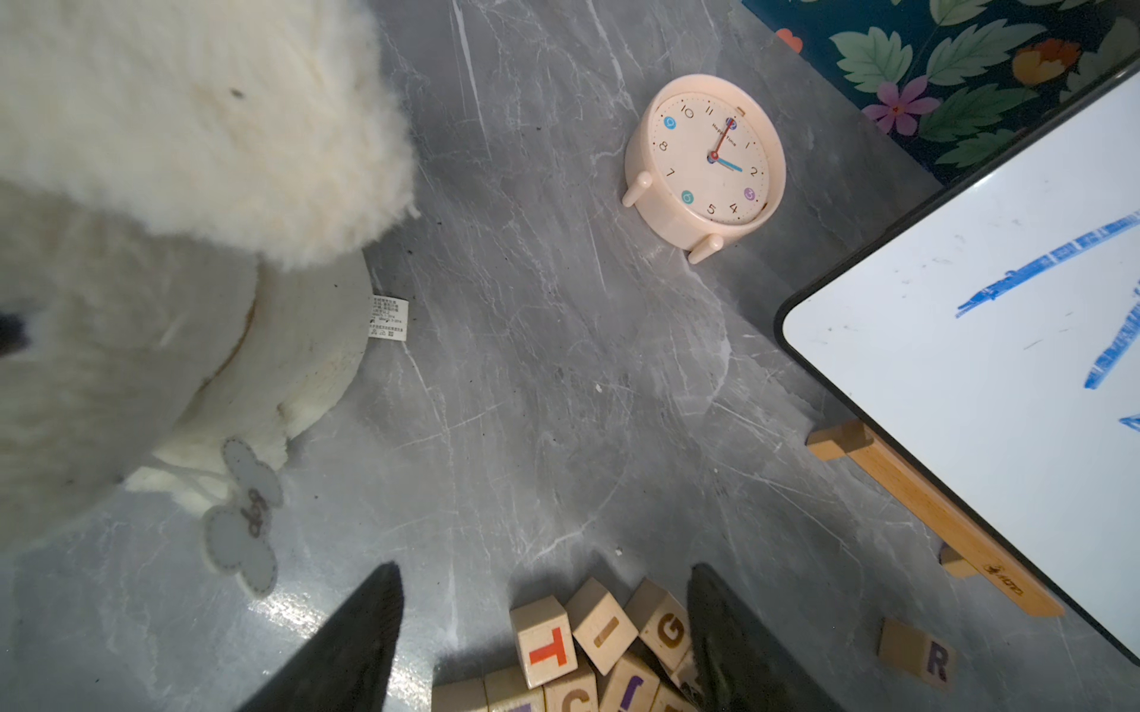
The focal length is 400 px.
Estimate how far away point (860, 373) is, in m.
0.258
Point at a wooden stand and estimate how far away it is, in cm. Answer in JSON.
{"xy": [852, 441], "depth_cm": 27.7}
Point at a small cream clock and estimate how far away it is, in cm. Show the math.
Location: (706, 171)
Endpoints: (651, 227), (757, 104)
Size in the image = sqrt((757 - 651)^2 + (227 - 104)^2) = 162 px
True size ≈ 13.0 cm
Depth = focal length * true size / size in the image = 400 * 13.0 / 162 = 32.1 cm
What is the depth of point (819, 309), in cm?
24.5
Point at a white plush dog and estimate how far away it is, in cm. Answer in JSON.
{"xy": [208, 161], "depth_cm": 6.6}
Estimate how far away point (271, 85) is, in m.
0.068
